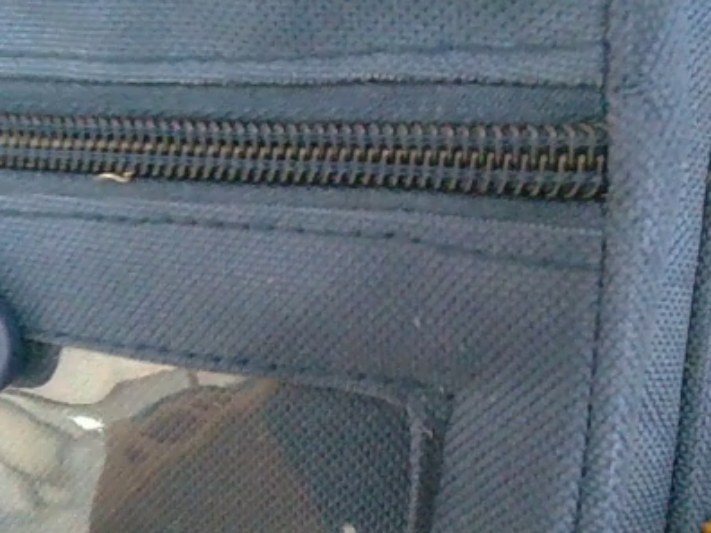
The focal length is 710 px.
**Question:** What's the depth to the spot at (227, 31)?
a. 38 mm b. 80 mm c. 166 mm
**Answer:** b

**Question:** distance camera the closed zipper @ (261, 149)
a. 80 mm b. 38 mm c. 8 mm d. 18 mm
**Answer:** a

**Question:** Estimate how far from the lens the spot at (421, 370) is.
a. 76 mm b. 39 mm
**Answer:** a

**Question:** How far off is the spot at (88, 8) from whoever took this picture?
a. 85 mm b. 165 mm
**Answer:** a

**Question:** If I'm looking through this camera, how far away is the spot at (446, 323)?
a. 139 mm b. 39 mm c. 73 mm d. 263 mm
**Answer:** c

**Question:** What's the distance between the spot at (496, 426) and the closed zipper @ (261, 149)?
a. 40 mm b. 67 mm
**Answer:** a

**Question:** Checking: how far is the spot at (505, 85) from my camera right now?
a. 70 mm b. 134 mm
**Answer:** a

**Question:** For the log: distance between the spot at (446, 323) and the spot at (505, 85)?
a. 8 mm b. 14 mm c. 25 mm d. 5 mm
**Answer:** c

